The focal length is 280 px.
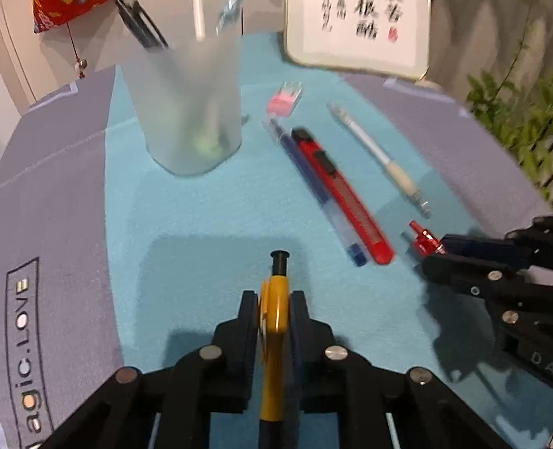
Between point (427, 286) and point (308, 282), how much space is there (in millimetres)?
73

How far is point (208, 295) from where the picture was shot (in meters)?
0.137

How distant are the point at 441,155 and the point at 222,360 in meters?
0.240

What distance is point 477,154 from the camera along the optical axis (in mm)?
221

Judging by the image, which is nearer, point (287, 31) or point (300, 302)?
point (300, 302)

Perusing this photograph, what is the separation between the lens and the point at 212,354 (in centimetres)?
7.5

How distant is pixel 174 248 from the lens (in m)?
0.151

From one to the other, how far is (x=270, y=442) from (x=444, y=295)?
12.6cm

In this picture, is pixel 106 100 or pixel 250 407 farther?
pixel 106 100

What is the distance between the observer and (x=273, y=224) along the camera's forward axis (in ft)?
0.535

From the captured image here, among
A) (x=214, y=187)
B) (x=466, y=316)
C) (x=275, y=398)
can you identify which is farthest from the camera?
(x=214, y=187)

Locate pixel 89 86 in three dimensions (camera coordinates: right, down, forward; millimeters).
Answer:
(-251, -187, 273)

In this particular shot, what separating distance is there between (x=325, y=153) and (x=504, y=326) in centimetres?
15.6

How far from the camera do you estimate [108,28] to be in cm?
37.8

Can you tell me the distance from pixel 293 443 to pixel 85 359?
116 millimetres

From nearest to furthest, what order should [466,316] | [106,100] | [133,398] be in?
1. [133,398]
2. [466,316]
3. [106,100]

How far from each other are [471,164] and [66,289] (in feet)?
1.111

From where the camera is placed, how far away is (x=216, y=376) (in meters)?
0.071

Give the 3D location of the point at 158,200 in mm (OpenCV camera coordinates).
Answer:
(-78, -16, 170)

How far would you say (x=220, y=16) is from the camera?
12.1cm

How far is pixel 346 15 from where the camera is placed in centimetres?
24.9

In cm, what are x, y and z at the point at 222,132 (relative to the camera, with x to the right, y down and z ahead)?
(-3.5, -6.0, 17.2)

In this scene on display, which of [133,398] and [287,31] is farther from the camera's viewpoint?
[287,31]
